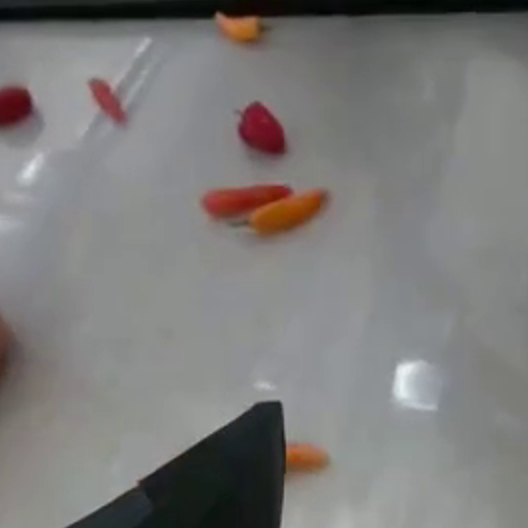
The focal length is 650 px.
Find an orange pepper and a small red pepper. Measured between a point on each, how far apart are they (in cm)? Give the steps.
Orange pepper: at (293, 211), depth ≈ 38.9 cm
Small red pepper: at (261, 131), depth ≈ 42.4 cm
Offset across the image ≈ 6.4 cm
Depth offset = 42.4 − 38.9 = 3.5 cm
Total distance = √(offset across the image² + depth offset²) = √(6.4² + 3.5²) = 7.3 cm
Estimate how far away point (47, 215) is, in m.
0.439
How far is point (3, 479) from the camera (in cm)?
32.1
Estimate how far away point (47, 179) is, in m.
0.464
